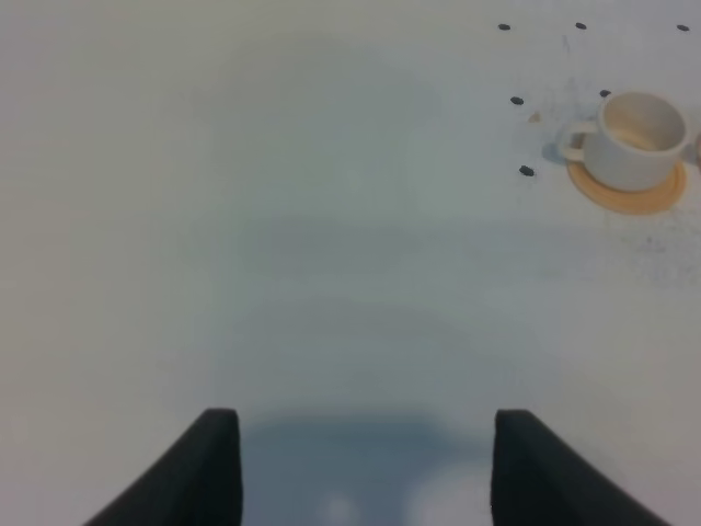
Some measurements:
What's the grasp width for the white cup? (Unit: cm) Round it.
5cm
